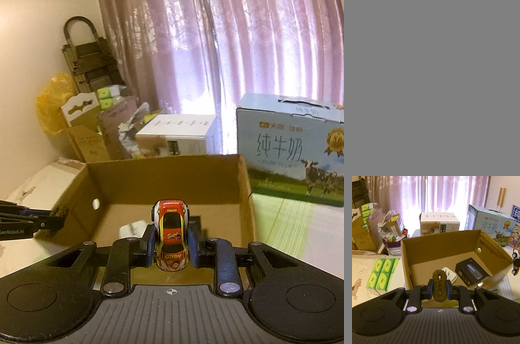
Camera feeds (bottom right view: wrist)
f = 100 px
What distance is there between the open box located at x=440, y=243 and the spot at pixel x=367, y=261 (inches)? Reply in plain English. Going straight from the open box located at x=440, y=243 to the spot at pixel x=367, y=261 covers 30.6 in.
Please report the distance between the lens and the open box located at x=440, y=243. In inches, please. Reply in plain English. The depth of the open box located at x=440, y=243 is 13.8 in.
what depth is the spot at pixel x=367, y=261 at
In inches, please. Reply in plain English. The distance from the camera to the spot at pixel x=367, y=261 is 29.3 in.
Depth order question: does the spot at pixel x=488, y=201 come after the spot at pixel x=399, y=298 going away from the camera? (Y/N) Y.
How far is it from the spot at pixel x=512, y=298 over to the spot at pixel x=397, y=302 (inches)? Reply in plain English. The segment joining the spot at pixel x=512, y=298 and the spot at pixel x=397, y=302 has a length of 15.9 in.
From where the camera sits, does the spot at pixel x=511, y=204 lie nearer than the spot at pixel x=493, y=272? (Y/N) N.
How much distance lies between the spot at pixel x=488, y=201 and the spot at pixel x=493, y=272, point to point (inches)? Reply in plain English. From the spot at pixel x=488, y=201 to the spot at pixel x=493, y=272 it is 43.6 in.
